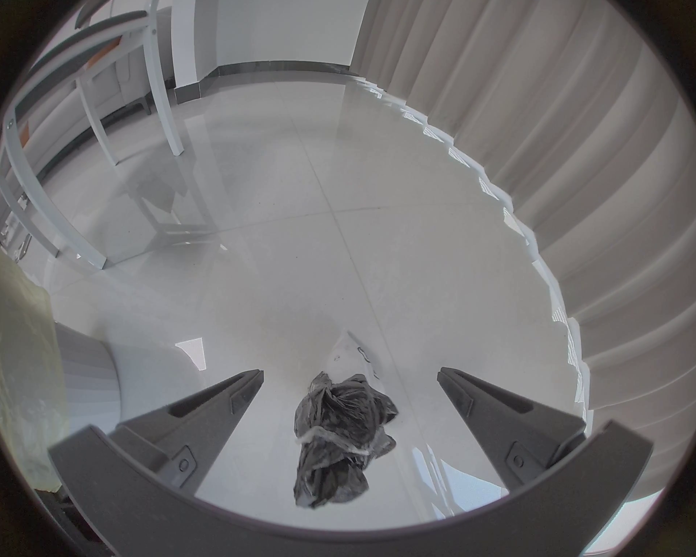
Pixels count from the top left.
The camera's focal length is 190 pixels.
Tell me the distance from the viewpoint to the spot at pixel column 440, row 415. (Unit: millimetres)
The camera is 231 mm from the spot at pixel column 440, row 415.
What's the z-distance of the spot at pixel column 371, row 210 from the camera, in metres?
Its depth is about 0.379 m.
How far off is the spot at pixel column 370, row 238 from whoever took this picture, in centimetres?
The camera is 34.5 cm from the spot at pixel column 370, row 238.
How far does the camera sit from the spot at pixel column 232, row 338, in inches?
It's 8.9 in away.
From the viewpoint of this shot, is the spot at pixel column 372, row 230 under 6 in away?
No
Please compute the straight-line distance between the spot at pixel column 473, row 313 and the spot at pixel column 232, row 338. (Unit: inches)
It comes to 16.3 in.
